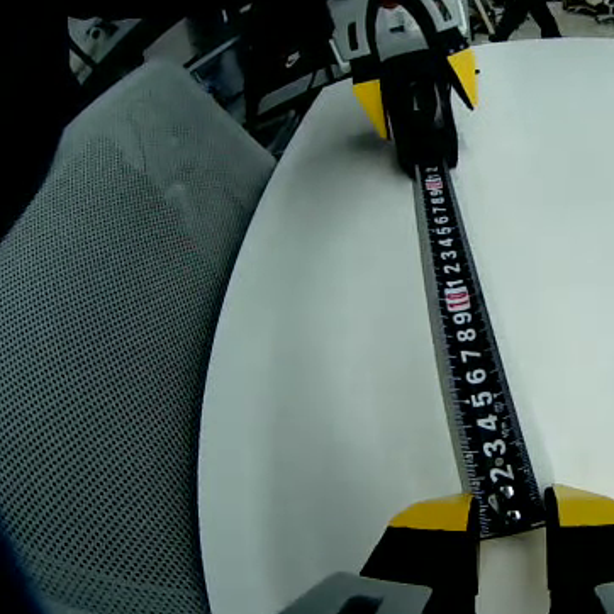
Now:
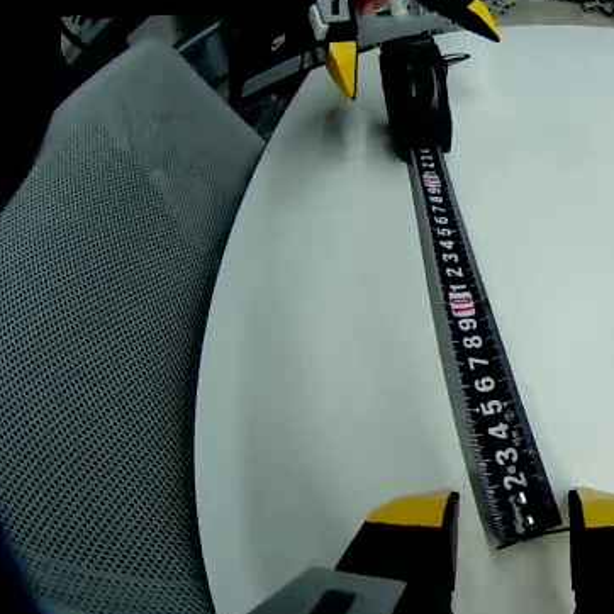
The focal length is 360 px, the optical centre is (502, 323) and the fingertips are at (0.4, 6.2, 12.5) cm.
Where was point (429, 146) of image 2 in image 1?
[437, 164]
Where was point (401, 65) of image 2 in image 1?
[404, 82]
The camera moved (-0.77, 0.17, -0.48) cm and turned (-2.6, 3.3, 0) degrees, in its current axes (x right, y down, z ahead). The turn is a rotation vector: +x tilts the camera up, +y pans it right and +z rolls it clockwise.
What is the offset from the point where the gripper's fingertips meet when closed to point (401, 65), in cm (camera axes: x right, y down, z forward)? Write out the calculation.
In image 1: (404, 82)
Lens distortion: too large to triangulate
Depth by eye ~ 19.1 cm
Right of the camera ~ -6.9 cm
Down from the camera ~ -17.5 cm
Offset = (right, down, depth) - fingertips = (-6.9, -17.5, 19.1) - (0.4, 6.2, 12.5) = (-7.3, -23.7, 6.6) cm
If I closed now, would that point be between the fingertips? no
